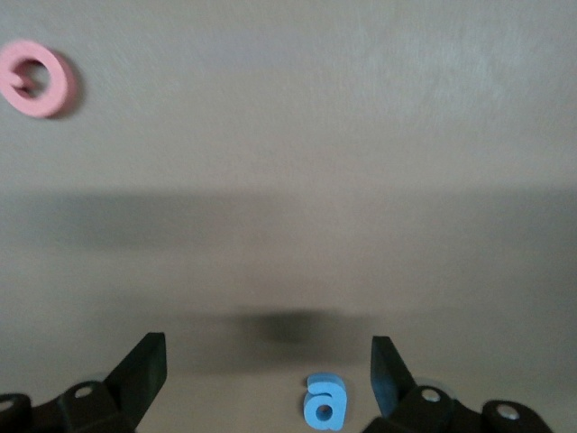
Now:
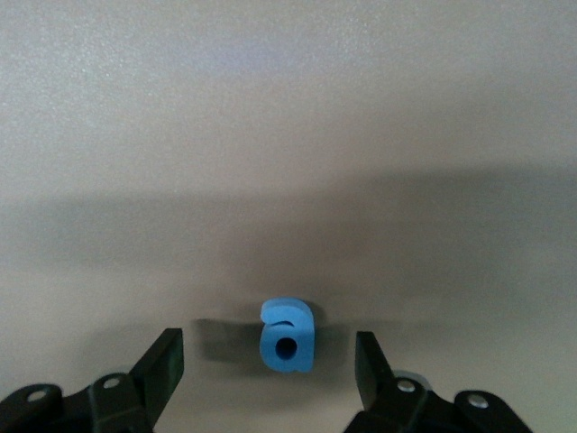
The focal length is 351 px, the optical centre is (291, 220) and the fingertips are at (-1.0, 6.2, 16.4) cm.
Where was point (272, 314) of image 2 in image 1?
[315, 387]
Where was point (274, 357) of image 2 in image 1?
[314, 418]
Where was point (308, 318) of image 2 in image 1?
[343, 391]
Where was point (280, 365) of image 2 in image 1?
[318, 425]
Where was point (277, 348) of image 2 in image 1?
[316, 412]
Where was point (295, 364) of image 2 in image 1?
[330, 424]
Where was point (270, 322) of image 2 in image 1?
[313, 393]
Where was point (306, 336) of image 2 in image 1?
[341, 405]
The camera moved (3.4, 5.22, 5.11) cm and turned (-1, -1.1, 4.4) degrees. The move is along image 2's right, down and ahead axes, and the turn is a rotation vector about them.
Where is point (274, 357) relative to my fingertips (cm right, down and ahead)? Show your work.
Same point in image 1: (314, 418)
Lens distortion: small
With the camera's turn undone = (314, 418) rotated by (1, 1.1, -4.4) degrees = (335, 408)
Shift in x = 335 − 274 = 61 px
Pixels from centre = 335 − 291 = 44 px
Depth = (focal length × move right − pixels from centre × move ahead) / shift = (351 × 3.4 − 44 × 5.11) / 61 = (1193.4 − 224.84) / 61 = 968.56 / 61 = 15.9 cm
Right of the camera = (x − centre x) × depth / focal length = (274 − 291) × 15.9 / 351 = -0.8 cm
Down from the camera = (y − centre y) × depth / focal length = (357 − 220) × 15.9 / 351 = 6.2 cm
Offset = (right, down, depth) − fingertips = (-0.8, 6.2, 15.9) − (-1.0, 6.2, 16.4) = (0.2, 0.0, -0.5) cm
Between the fingers? yes
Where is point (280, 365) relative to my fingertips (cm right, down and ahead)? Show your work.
Same point in image 1: (318, 425)
Lens distortion: small
With the camera's turn undone = (318, 425) rotated by (1, 1.1, -4.4) degrees = (340, 414)
Shift in x = 340 − 280 = 60 px
Pixels from centre = 340 − 291 = 49 px
Depth = (focal length × move right − pixels from centre × move ahead) / shift = (351 × 3.4 − 49 × 5.11) / 60 = (1193.4 − 250.39) / 60 = 943.01 / 60 = 15.7 cm
Right of the camera = (x − centre x) × depth / focal length = (280 − 291) × 15.7 / 351 = -0.5 cm
Down from the camera = (y − centre y) × depth / focal length = (365 − 220) × 15.7 / 351 = 6.5 cm
Offset = (right, down, depth) − fingertips = (-0.5, 6.5, 15.7) − (-1.0, 6.2, 16.4) = (0.5, 0.3, -0.7) cm
Between the fingers? yes
